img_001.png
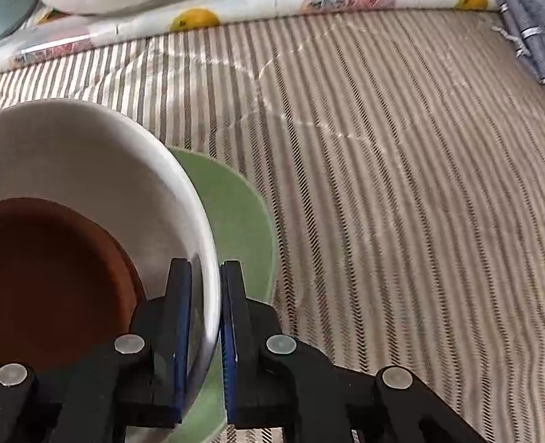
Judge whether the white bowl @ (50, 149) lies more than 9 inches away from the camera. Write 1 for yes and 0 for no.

0

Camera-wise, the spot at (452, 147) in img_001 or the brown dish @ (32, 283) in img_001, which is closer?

brown dish @ (32, 283) in img_001

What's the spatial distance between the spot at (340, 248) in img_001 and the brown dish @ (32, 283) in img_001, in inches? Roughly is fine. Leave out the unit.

6

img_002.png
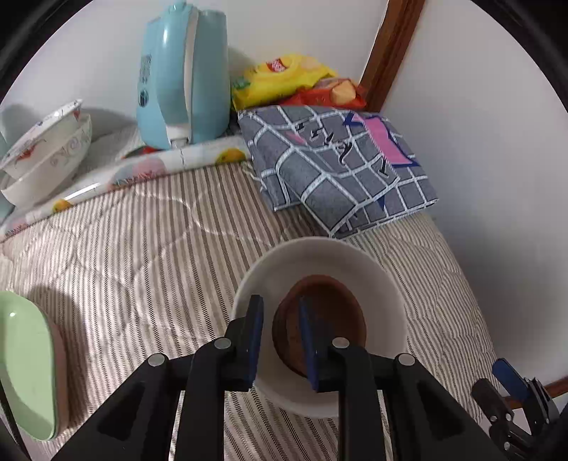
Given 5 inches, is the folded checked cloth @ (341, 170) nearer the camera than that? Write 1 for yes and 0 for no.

0

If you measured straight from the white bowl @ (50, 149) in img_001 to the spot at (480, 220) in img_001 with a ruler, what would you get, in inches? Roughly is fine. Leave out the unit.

9

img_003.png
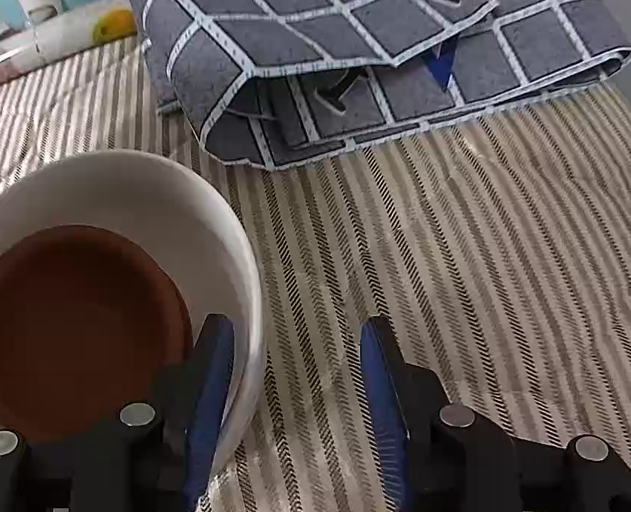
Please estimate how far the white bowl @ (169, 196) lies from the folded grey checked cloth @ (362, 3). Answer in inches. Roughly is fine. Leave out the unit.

6

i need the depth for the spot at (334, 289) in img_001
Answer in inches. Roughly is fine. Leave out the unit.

7

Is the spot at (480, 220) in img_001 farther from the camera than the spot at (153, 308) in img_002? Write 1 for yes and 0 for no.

1

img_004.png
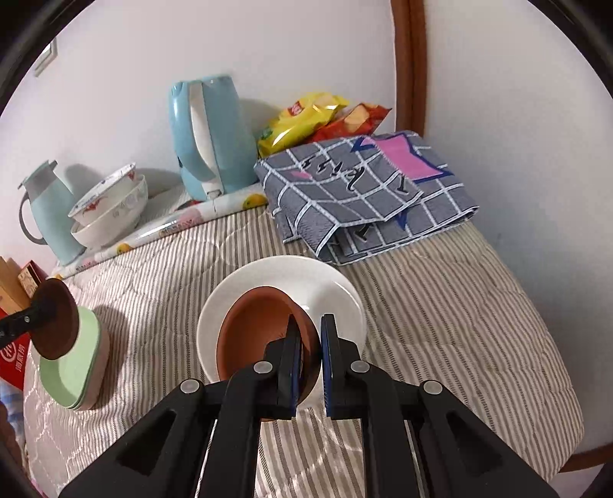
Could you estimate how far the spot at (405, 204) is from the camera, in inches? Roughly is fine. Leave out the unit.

11

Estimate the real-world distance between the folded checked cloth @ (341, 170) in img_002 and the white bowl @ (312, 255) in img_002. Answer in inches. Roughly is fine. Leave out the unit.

5

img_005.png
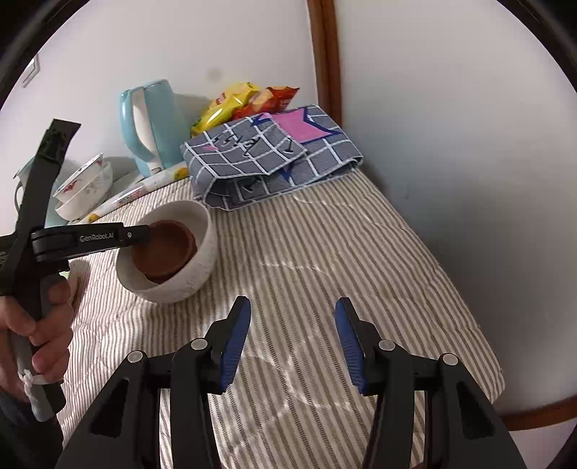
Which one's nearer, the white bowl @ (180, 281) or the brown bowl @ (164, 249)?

white bowl

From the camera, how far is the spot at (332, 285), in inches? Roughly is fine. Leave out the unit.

9

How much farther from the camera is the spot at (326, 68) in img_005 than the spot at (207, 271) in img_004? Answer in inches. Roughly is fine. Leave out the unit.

6

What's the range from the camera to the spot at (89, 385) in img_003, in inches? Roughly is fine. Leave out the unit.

4

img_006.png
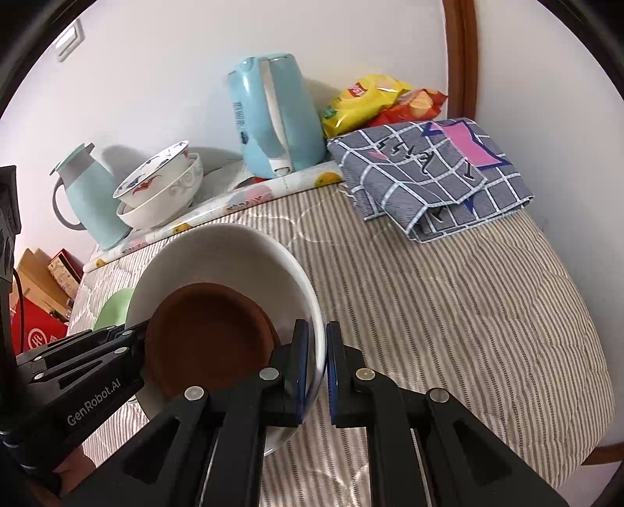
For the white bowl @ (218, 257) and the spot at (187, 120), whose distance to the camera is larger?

spot at (187, 120)

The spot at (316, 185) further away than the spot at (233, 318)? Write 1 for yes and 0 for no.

1

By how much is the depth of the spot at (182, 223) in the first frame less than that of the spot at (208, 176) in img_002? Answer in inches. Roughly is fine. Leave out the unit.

5

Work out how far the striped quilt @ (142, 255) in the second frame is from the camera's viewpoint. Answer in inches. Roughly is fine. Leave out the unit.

7

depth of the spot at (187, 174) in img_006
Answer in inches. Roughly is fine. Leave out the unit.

13

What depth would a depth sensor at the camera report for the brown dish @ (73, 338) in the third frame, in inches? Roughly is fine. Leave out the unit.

5

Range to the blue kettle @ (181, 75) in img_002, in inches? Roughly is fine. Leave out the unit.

5

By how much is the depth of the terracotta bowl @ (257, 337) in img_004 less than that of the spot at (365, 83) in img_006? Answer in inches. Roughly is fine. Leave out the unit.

9

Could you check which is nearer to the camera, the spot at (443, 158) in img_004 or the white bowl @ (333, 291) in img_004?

white bowl @ (333, 291) in img_004

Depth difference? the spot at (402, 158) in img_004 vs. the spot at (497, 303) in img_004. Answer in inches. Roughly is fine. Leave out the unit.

4

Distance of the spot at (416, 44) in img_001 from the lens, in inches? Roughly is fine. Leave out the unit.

10

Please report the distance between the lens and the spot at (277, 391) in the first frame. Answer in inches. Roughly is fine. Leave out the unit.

3

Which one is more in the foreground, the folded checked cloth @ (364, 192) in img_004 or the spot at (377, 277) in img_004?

spot at (377, 277) in img_004

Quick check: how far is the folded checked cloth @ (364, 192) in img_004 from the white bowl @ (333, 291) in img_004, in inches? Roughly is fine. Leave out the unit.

6

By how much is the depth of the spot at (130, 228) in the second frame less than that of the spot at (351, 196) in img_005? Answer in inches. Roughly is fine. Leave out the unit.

4

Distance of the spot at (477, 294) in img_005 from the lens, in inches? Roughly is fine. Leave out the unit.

11

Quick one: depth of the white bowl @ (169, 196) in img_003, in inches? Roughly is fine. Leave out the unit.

6

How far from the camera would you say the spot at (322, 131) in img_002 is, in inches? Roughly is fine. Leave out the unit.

10

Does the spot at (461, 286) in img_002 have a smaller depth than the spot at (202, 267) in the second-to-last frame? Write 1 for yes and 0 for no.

0

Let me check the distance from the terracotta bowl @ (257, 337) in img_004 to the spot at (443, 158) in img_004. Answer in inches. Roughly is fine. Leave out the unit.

21

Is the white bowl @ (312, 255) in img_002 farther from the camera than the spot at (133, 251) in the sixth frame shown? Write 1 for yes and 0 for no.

0

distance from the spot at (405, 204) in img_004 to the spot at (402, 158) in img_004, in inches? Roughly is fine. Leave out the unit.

3

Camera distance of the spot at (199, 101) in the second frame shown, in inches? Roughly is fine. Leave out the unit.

8

